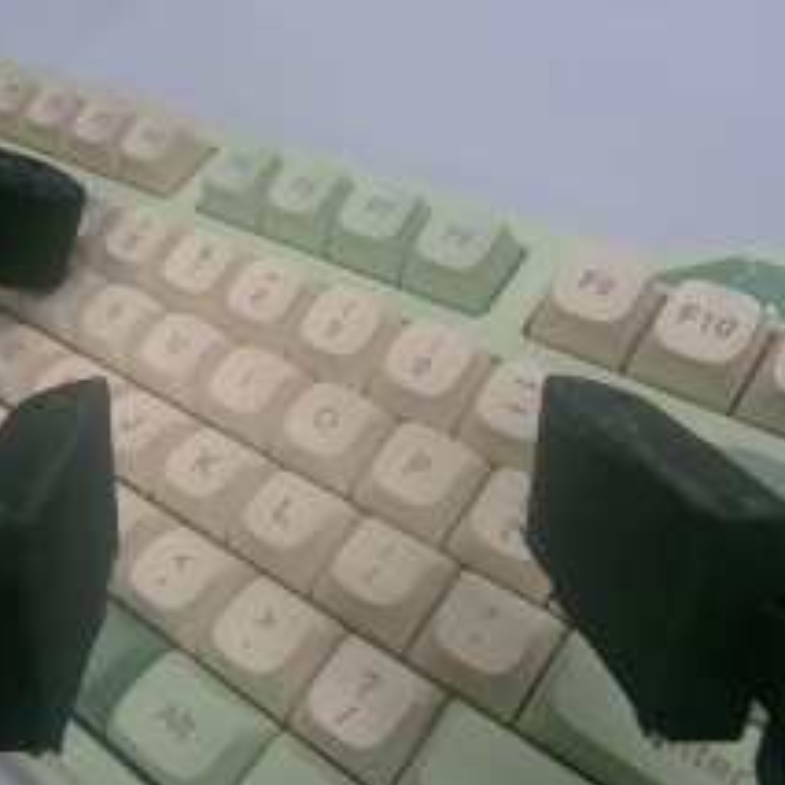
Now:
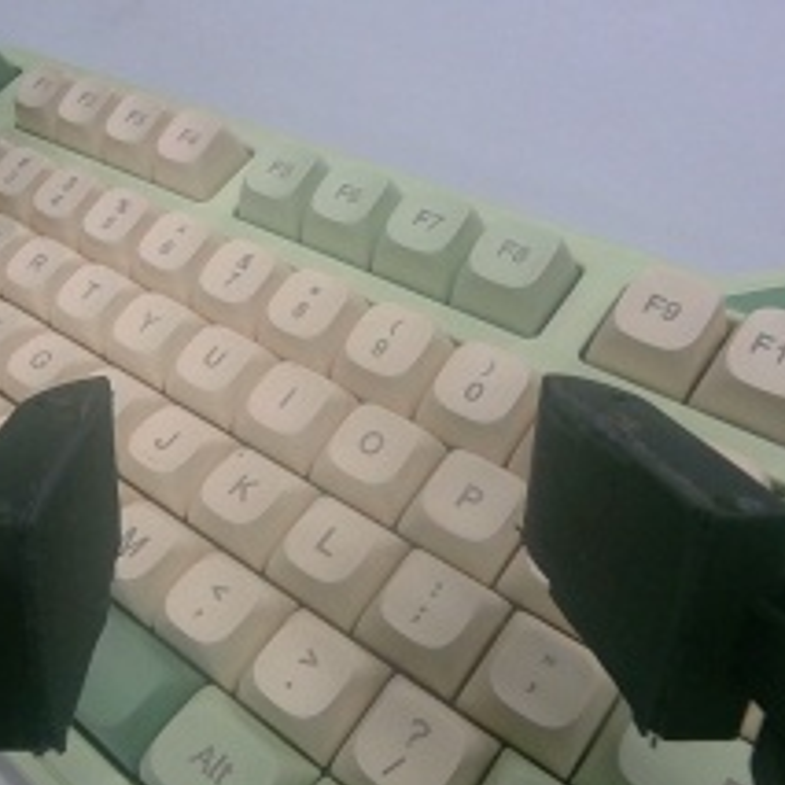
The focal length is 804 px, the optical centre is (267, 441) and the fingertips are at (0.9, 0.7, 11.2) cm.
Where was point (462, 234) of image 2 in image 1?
[410, 220]
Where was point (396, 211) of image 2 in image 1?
[348, 201]
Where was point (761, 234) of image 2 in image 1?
[700, 218]
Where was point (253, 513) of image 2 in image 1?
[214, 487]
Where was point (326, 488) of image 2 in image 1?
[284, 463]
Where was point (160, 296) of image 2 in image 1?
[125, 287]
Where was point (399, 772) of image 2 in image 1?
[351, 720]
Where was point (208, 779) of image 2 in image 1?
[171, 734]
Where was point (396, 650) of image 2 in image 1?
[349, 610]
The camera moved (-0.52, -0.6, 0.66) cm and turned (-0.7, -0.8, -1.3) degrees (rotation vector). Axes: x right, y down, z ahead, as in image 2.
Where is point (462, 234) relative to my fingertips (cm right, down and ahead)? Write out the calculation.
Match in image 1: (410, 220)
Lens distortion: small
With the camera's turn undone = (410, 220) rotated by (0.7, 0.8, 1.3) degrees = (427, 212)
Shift in x = 427 - 462 = -35 px
Pixels from centre = 427 - 267 = 160 px
Depth = (focal length * move right - pixels from centre * move ahead) / shift = (804 * (-0.52) - 160 * 0.66) / (-35) = (-418.08 - 105.6) / (-35) = -523.68 / (-35) = 15.0 cm
Right of the camera = (x - centre x) * depth / focal length = (462 - 267) * 15.0 / 804 = 3.6 cm
Down from the camera = (y - centre y) * depth / focal length = (234 - 441) * 15.0 / 804 = -3.9 cm
Offset = (right, down, depth) - fingertips = (3.6, -3.9, 15.0) - (0.9, 0.7, 11.2) = (2.7, -4.6, 3.8) cm
Between the fingers? no
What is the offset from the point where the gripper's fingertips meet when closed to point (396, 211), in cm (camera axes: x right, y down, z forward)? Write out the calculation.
Match in image 1: (348, 201)
Lens distortion: small
With the camera's turn undone = (348, 201) rotated by (0.7, 0.8, 1.3) degrees = (365, 192)
Shift in x = 365 - 396 = -31 px
Pixels from centre = 365 - 267 = 98 px
Depth = (focal length * move right - pixels from centre * move ahead) / shift = (804 * (-0.52) - 98 * 0.66) / (-31) = (-418.08 - 64.68) / (-31) = -482.76 / (-31) = 15.6 cm
Right of the camera = (x - centre x) * depth / focal length = (396 - 267) * 15.6 / 804 = 2.5 cm
Down from the camera = (y - centre y) * depth / focal length = (211 - 441) * 15.6 / 804 = -4.5 cm
Offset = (right, down, depth) - fingertips = (2.5, -4.5, 15.6) - (0.9, 0.7, 11.2) = (1.6, -5.2, 4.4) cm
Between the fingers? no
